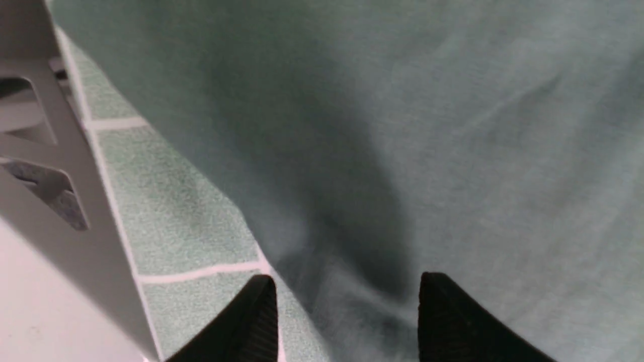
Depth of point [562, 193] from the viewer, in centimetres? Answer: Roughly 12.9 cm.
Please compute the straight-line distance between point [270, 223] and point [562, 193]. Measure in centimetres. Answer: About 8.3 cm, straight-line.
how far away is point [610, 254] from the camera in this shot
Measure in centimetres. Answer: Point [610, 254] sits about 13.7 cm away.
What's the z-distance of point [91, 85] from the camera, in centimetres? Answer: I'd estimate 11.6 cm.
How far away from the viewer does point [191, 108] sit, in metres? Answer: Depth: 0.117 m.
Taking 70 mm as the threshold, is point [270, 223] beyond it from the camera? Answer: yep
